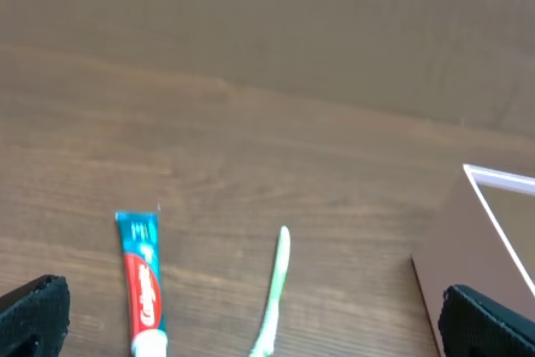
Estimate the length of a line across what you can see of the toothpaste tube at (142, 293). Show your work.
Physical size ≈ 2.1 cm
Edges: (128, 295), (160, 292)
Size in the image = sqrt((160 - 128)^2 + (295 - 292)^2) = 32 px
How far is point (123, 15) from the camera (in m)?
0.56
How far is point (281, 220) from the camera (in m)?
0.37
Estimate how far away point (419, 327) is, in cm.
29.5
